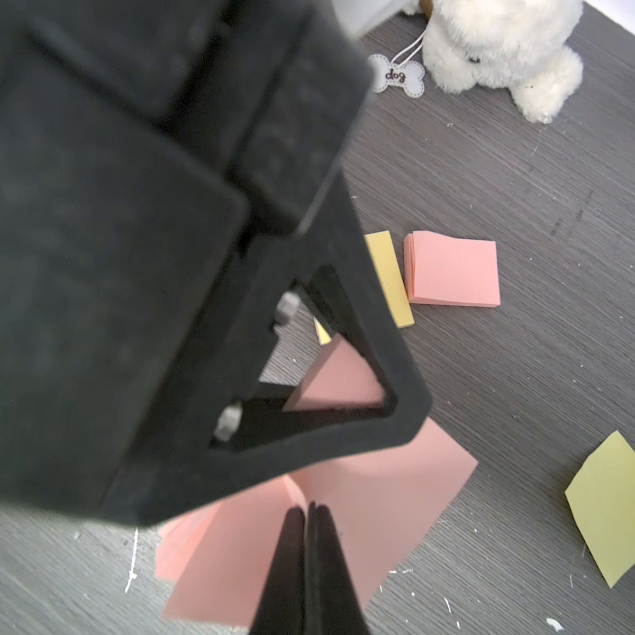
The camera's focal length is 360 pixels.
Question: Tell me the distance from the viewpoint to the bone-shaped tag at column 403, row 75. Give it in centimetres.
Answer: ~32 cm

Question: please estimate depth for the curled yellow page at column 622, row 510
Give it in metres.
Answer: ~0.26 m

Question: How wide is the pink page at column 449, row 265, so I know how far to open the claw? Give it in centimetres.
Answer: ~5 cm

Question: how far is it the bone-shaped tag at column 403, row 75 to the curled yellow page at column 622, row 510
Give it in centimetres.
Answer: ~38 cm

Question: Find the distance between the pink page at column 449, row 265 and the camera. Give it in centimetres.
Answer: ~28 cm

